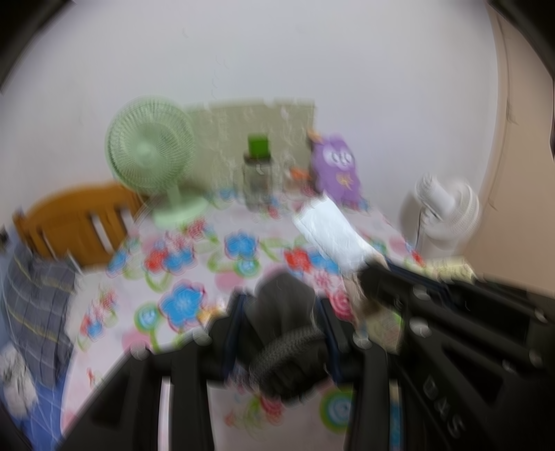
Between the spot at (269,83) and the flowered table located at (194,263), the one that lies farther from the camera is the spot at (269,83).
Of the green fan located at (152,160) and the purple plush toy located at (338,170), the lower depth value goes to the green fan.
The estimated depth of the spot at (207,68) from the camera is 42.4 centimeters.
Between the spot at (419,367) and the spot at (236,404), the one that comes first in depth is the spot at (419,367).
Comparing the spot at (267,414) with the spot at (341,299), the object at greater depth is the spot at (341,299).
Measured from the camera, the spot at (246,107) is 52.1 centimeters away.
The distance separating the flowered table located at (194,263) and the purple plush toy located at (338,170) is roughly 44.0 centimeters.
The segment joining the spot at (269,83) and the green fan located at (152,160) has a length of 38.9 centimeters.
